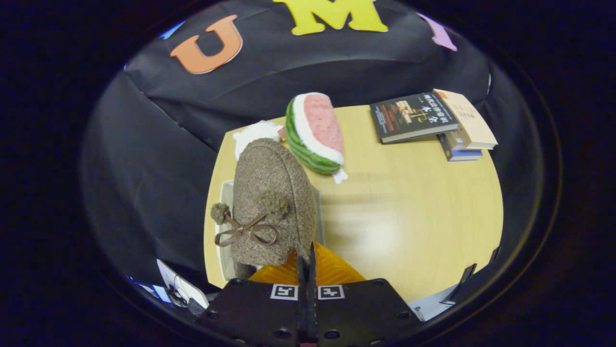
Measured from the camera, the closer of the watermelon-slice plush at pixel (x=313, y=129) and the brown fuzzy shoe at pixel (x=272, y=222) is the brown fuzzy shoe.
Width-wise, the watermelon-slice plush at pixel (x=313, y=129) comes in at 14 centimeters.
